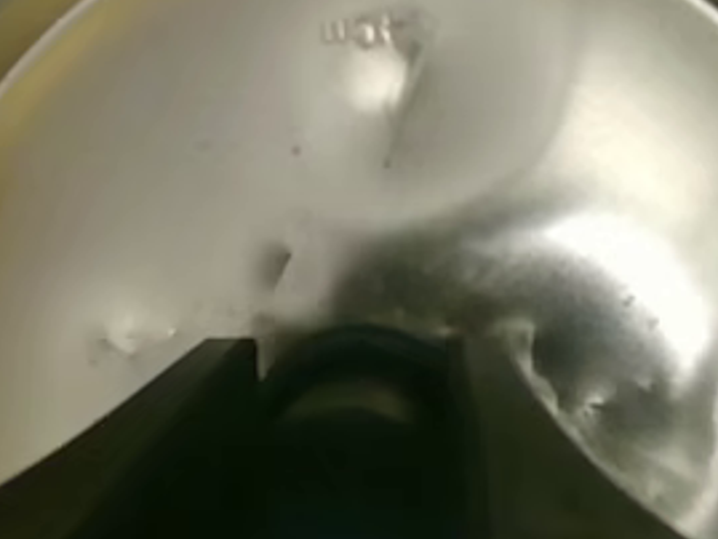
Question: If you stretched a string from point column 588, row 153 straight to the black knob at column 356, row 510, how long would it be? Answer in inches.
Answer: 1.9 in

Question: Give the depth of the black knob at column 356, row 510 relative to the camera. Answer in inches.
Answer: 4.3 in

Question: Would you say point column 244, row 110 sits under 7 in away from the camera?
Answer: yes

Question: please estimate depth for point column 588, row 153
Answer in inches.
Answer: 4.8 in

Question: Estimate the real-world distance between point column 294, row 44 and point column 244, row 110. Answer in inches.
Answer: 0.4 in

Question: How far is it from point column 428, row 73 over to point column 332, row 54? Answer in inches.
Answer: 0.5 in

